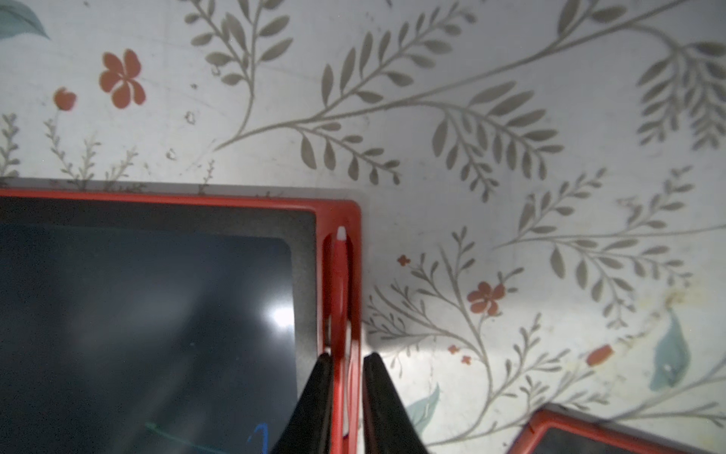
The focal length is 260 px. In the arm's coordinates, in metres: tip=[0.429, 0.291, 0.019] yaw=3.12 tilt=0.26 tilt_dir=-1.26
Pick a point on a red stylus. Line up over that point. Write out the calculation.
Red stylus: pixel (339, 275)
Spot straight below the gripper: (353, 367)
Offset right in the picture ~ -0.006 m
Offset up in the picture ~ 0.035 m
Picture right, in the arm's axes = (cos(yaw), sin(yaw)) = (cos(3.12), sin(3.12)) = (-1.000, 0.022)
Picture up, in the arm's axes = (-sin(yaw), cos(yaw)) = (-0.022, -1.000)
Move = offset right * picture right + offset up * picture up = -0.006 * (-1.000, 0.022) + 0.035 * (-0.022, -1.000) = (0.005, -0.035) m
New position = tip + move = (0.429, 0.291) + (0.005, -0.035) = (0.434, 0.256) m
Distance to move = sqrt(0.005**2 + (-0.035)**2) = 0.035 m
Already lined up (within 0.02 m)? 0.035 >= 0.02, so no
